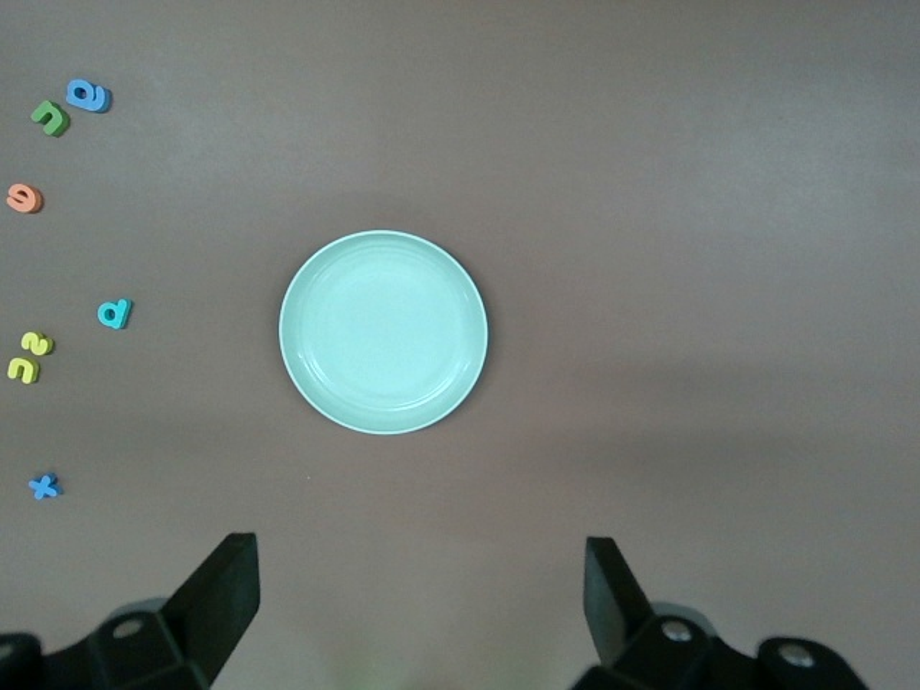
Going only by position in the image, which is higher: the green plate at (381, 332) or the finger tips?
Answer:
The green plate at (381, 332)
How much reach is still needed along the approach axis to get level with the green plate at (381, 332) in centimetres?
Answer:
39.6 cm
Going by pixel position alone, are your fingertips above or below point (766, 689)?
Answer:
Above
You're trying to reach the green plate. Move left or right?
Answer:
Left
